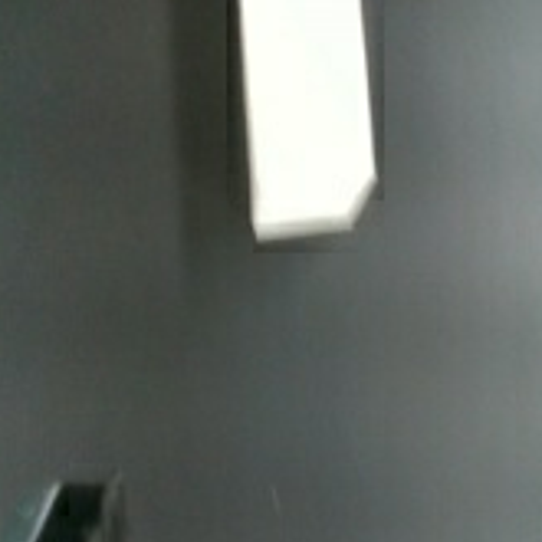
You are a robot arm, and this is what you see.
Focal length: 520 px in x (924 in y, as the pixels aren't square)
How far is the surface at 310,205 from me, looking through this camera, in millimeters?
Its depth is about 132 mm.
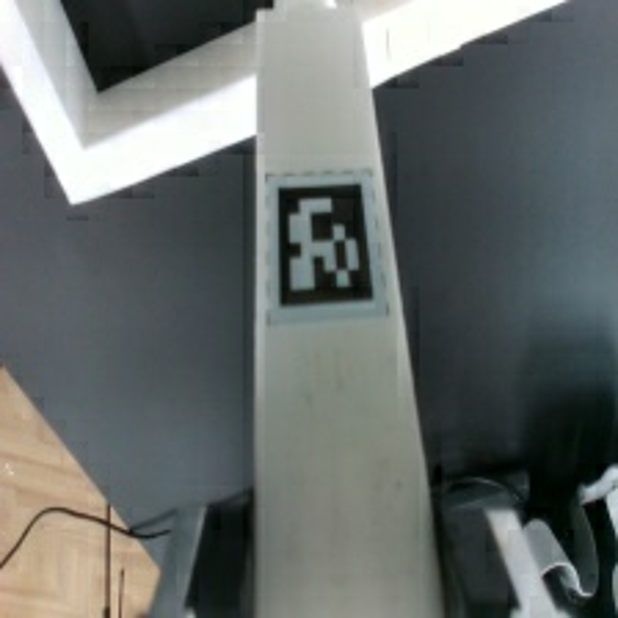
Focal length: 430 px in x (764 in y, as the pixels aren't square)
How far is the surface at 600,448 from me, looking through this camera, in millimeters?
Its depth is about 474 mm.
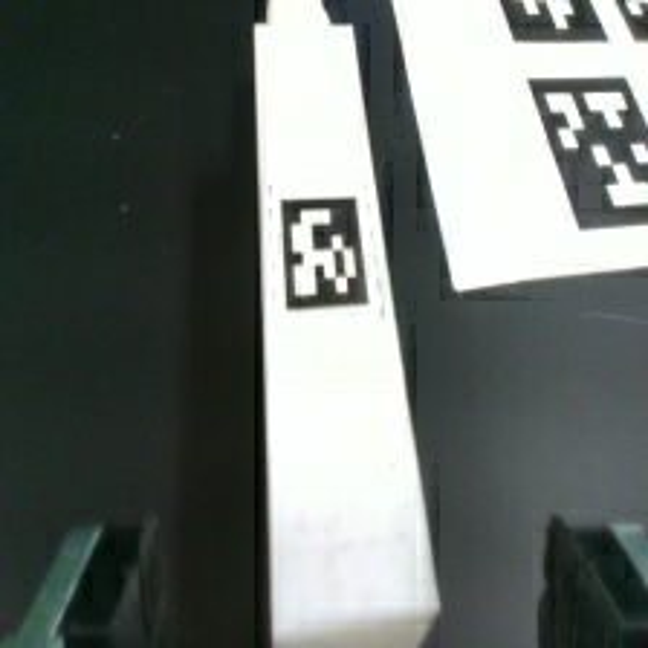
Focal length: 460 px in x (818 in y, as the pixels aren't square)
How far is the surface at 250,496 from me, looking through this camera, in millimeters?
Its depth is about 120 mm.
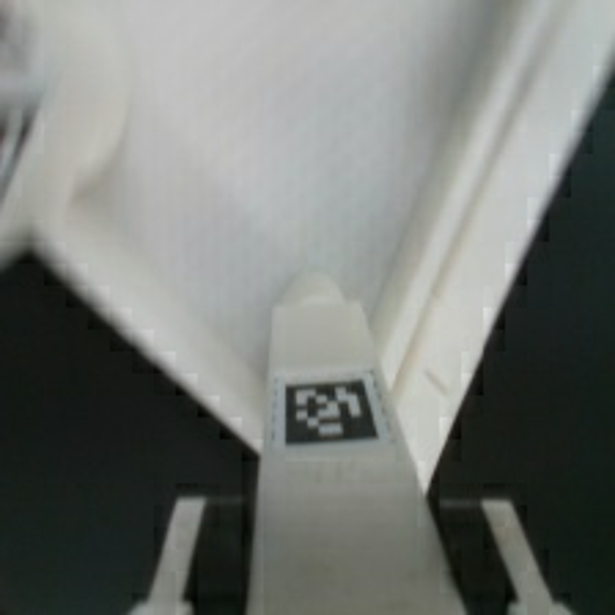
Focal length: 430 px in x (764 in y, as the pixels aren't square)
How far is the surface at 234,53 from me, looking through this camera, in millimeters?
Its depth is about 164 mm.
